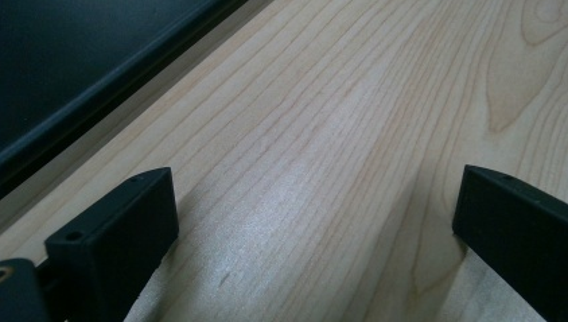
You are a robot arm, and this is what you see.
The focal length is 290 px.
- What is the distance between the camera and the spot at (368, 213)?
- Its depth is about 11.7 cm.
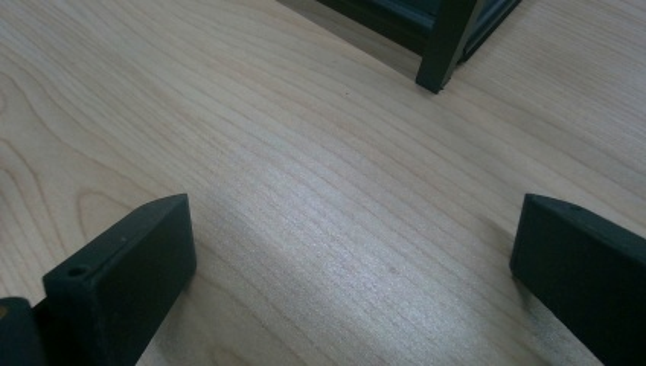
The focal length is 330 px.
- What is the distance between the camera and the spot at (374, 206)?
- Its depth is about 9.8 cm.
